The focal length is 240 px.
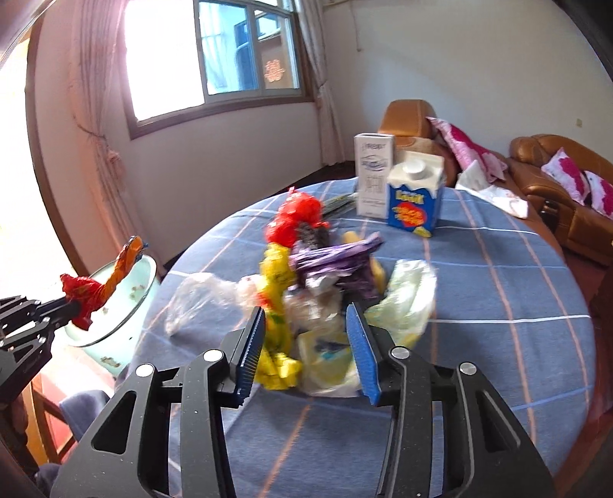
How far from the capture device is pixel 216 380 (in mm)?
66

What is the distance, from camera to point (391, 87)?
181.2cm

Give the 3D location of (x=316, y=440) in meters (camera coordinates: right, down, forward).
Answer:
(0.009, 0.119, 0.113)

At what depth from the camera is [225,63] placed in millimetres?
1215

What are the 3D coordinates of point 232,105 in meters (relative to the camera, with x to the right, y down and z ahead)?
(-0.472, -0.977, 1.314)

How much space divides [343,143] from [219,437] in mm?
2695

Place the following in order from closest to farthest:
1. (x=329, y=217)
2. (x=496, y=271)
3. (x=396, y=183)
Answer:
(x=496, y=271) < (x=396, y=183) < (x=329, y=217)

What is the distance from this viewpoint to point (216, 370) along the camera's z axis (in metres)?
0.069

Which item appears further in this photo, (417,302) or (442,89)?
(442,89)

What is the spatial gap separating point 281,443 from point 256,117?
71.75 inches

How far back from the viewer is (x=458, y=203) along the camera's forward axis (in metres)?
0.347

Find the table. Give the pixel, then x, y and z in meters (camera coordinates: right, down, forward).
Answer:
[498,307], at (0.195, 0.056, 0.171)

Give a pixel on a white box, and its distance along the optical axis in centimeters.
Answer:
(374, 172), 31.5 centimeters

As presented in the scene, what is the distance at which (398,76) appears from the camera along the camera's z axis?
5.621 feet

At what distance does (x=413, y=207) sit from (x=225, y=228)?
282 mm

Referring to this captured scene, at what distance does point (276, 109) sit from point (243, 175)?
2.108ft

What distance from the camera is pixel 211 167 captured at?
133.8cm

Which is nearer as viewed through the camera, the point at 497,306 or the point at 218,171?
the point at 497,306

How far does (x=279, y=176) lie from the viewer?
1905mm
